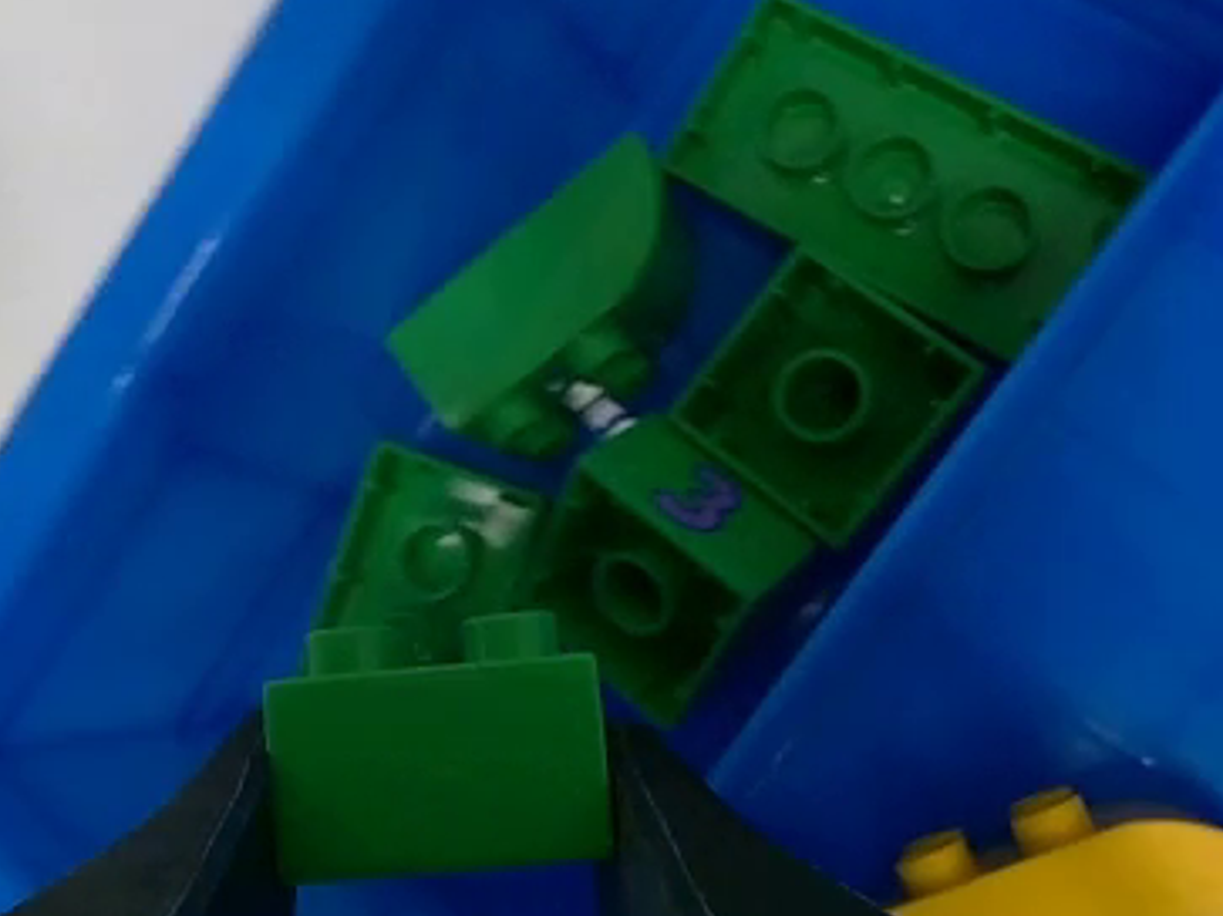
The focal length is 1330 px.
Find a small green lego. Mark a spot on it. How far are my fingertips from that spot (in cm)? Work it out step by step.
Where the fingertips would meet: pixel (444, 744), depth: about 14.9 cm
Small green lego: pixel (830, 385), depth: about 19.2 cm
Ahead = object depth - fingertip depth = 19.2 - 14.9 = 4.3 cm
Right of the fingertips: about 5.5 cm
Down from the fingertips: about -4.6 cm
Distance = sqrt(ahead^2 + right^2 + down^2) = sqrt(4.3^2 + 5.5^2 + (-4.6)^2) = 8.4 cm
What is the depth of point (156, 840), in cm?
10.4
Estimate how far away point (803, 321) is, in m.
0.19
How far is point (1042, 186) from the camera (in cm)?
19.0
